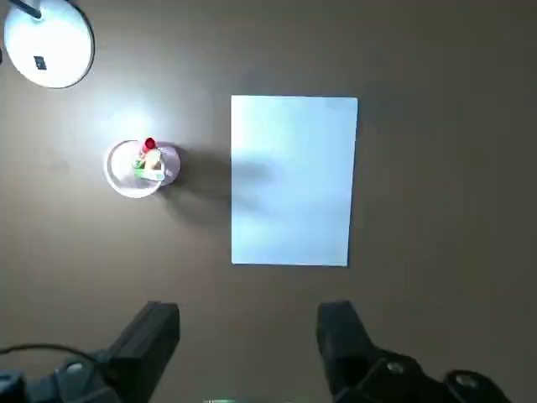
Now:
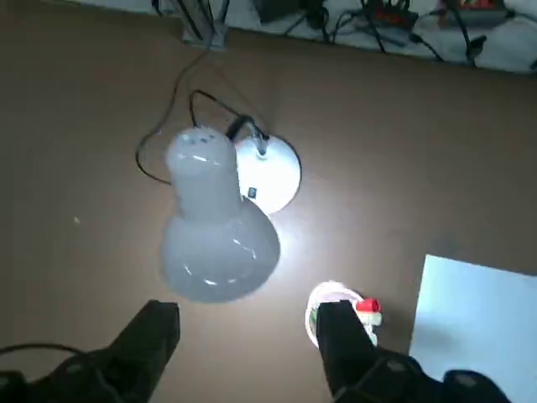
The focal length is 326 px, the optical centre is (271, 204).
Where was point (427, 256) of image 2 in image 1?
[232, 97]
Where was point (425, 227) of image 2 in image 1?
[226, 67]
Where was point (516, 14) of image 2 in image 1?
out of view
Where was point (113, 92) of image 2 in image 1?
out of view
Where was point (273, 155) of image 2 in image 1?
[53, 16]
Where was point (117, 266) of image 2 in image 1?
out of view
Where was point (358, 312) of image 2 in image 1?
[146, 155]
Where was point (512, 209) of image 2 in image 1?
[305, 32]
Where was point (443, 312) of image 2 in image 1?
[255, 147]
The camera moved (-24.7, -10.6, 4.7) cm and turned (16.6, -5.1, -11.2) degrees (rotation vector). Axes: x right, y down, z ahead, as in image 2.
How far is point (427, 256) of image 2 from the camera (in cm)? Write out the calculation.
Match in image 1: (232, 97)
Lens distortion: small
Without the rotation = (232, 97) rotated by (-16.6, 5.1, 11.2) degrees = (274, 192)
Shift in x = 274 - 427 = -153 px
Pixels from centre = 274 - 271 = 3 px
Depth = (focal length * move right - pixels from centre * move ahead) / shift = (326 * (-24.7) - 3 * 4.7) / (-153) = (-8052.2 - 14.1) / (-153) = -8066.3 / (-153) = 52.7 cm
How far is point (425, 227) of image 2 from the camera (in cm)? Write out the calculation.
Match in image 1: (226, 67)
Lens distortion: small
Without the rotation = (226, 67) rotated by (-16.6, 5.1, 11.2) degrees = (274, 166)
Shift in x = 274 - 425 = -151 px
Pixels from centre = 274 - 271 = 3 px
Depth = (focal length * move right - pixels from centre * move ahead) / shift = (326 * (-24.7) - 3 * 4.7) / (-151) = (-8052.2 - 14.1) / (-151) = -8066.3 / (-151) = 53.4 cm
